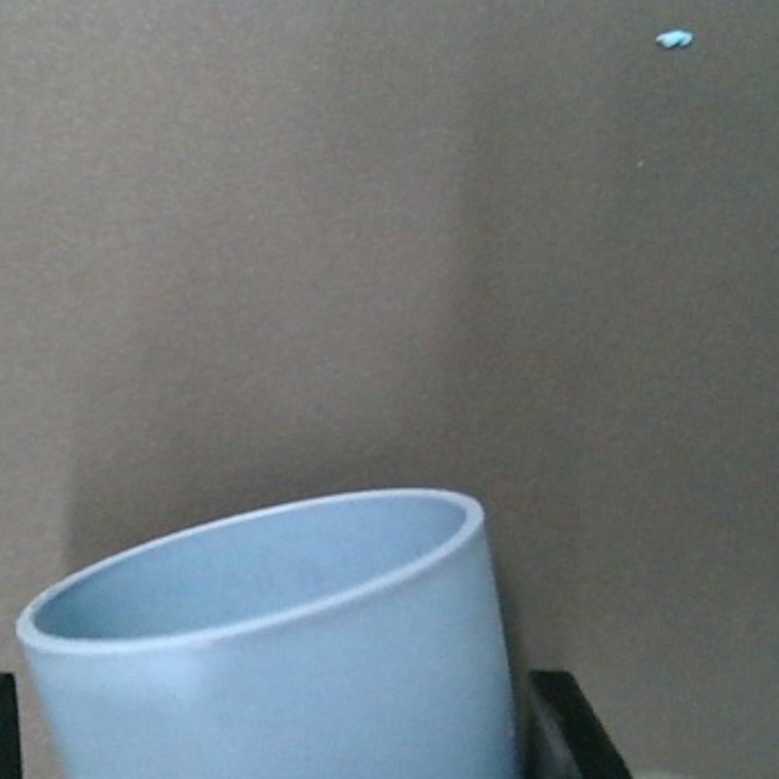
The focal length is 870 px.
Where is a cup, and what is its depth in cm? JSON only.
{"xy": [274, 686], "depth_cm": 11.7}
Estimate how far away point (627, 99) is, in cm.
18.6
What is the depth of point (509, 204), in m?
0.186
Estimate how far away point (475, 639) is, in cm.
14.1
